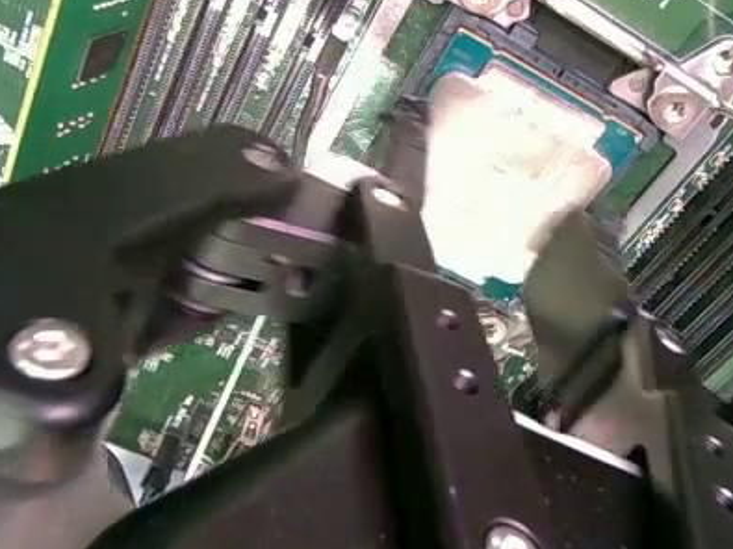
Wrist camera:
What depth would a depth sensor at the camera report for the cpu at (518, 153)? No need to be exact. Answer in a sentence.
It's 6 in away.
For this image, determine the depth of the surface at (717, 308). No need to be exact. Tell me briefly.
7 in.
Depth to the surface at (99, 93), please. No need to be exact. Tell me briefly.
Approximately 6 in.
